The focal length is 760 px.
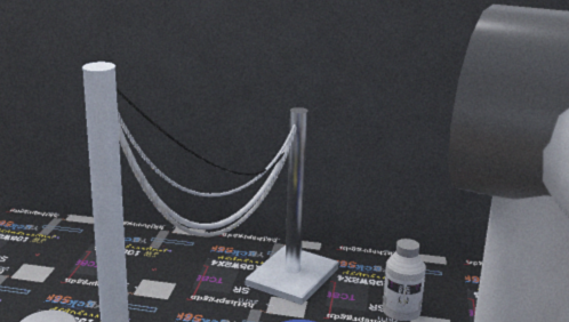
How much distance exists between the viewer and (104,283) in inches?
29.37

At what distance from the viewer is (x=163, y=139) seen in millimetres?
1245

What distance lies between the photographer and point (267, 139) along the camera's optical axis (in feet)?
3.988

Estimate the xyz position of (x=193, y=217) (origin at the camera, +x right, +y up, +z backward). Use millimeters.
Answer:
(-156, -97, -1292)

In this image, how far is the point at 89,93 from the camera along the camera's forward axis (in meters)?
0.670

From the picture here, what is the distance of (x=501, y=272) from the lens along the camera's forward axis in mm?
447

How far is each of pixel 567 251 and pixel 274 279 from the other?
2.439ft

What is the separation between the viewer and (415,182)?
1204 mm

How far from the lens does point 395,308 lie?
106.9 centimetres

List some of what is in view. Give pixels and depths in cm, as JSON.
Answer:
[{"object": "bottle", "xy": [403, 282], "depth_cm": 105.0}]

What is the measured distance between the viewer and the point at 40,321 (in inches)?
33.23

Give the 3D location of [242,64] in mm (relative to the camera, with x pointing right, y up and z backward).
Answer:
(-65, 151, -1174)
